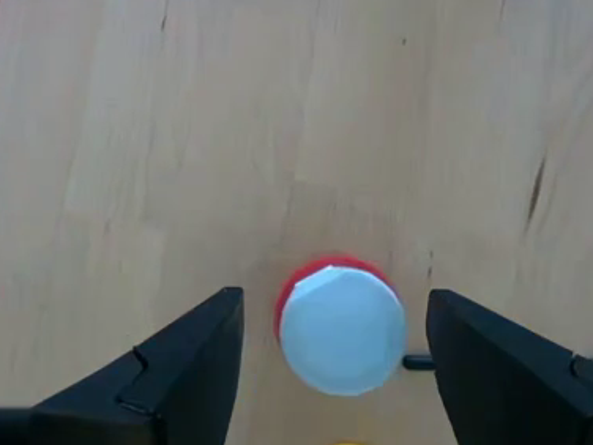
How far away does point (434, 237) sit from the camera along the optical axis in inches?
8.14

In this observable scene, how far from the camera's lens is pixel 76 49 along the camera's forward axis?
0.216 m

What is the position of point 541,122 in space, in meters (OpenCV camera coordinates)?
(0.100, -0.041, 0.209)

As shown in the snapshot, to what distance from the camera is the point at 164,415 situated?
0.198 feet

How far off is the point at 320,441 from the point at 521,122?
0.152 metres

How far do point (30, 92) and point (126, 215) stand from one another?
0.069 meters

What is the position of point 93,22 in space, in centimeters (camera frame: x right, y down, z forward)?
(-8.7, -8.6, 21.7)

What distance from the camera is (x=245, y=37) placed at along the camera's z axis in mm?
215

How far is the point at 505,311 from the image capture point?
204mm

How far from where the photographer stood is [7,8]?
219 millimetres

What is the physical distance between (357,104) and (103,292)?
0.427 feet

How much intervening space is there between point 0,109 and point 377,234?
16.9 cm

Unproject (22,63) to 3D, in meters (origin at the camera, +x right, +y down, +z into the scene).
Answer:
(-0.118, -0.068, 0.217)

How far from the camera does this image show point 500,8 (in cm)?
21.2

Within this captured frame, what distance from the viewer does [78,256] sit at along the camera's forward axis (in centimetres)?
21.0

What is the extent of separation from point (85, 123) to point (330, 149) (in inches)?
4.09

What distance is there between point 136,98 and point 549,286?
0.186 m

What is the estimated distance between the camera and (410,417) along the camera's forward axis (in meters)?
0.202
